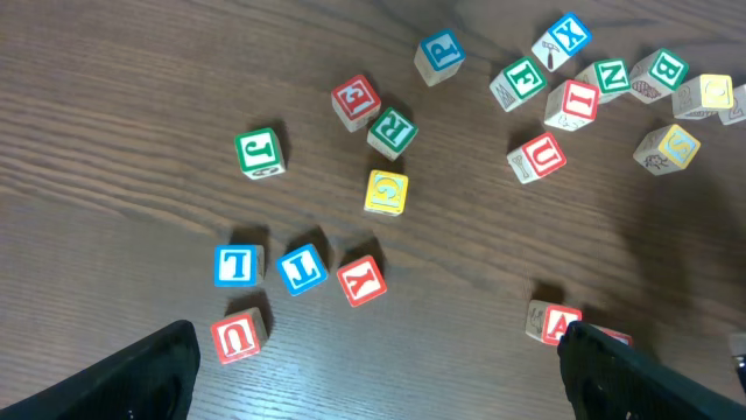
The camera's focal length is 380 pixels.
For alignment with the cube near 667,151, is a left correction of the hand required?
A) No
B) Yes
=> A) No
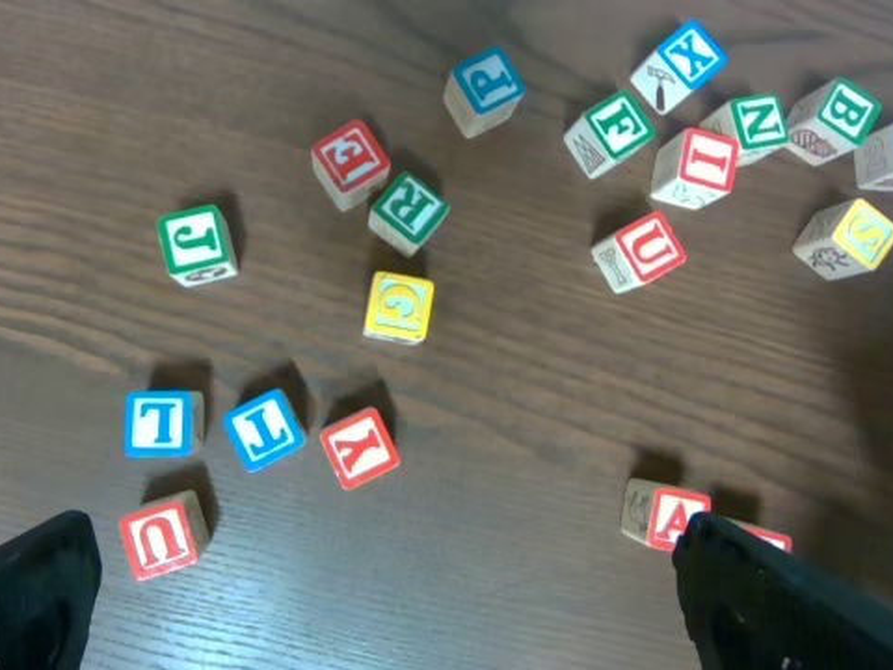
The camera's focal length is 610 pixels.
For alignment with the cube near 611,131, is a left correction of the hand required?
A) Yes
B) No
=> B) No
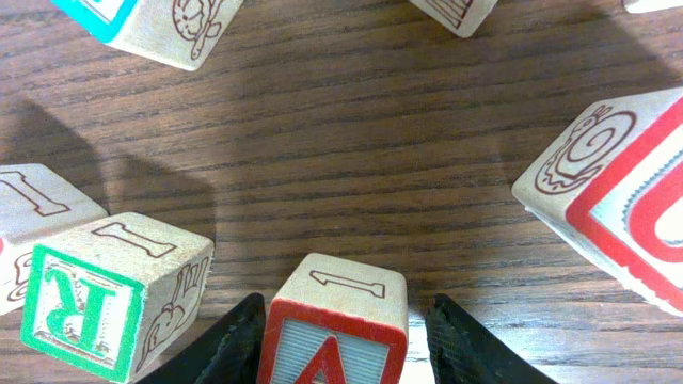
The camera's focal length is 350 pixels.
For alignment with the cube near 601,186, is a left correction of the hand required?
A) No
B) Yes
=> A) No
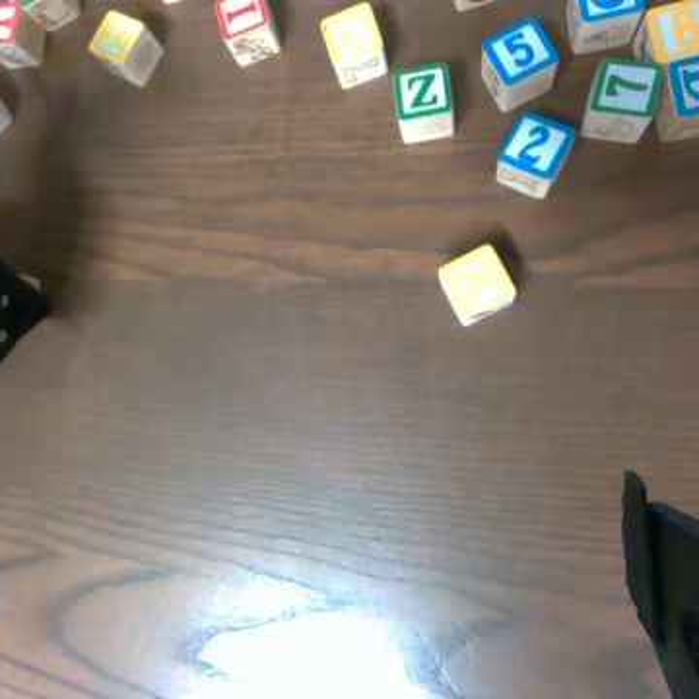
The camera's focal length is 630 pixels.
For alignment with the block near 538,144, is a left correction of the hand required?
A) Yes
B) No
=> B) No
